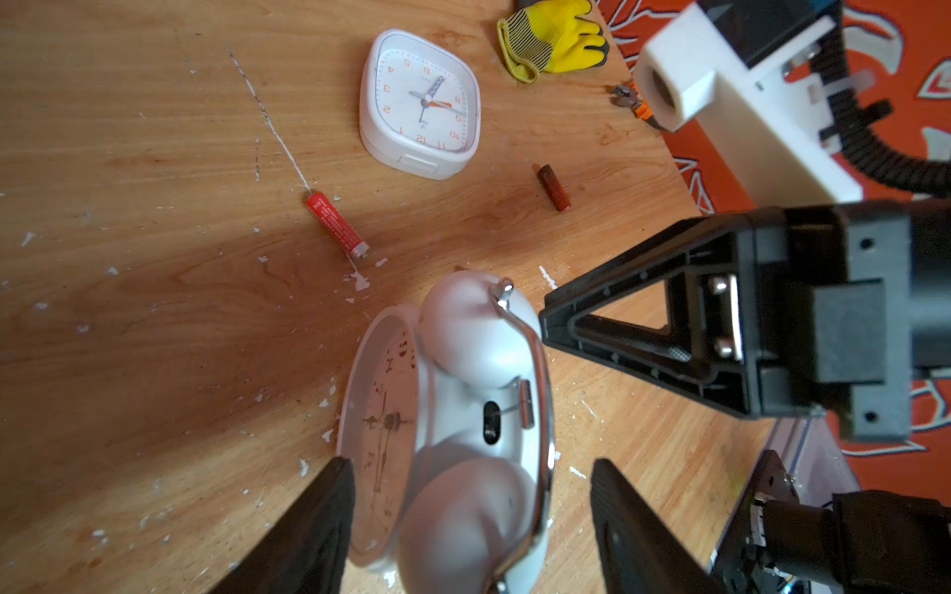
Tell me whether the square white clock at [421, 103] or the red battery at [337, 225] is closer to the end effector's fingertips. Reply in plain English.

The red battery — that one's closer.

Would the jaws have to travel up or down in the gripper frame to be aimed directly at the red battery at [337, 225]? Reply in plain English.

The gripper should go up.

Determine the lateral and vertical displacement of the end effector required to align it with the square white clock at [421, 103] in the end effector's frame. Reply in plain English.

You'd move 46 mm left and 91 mm up.

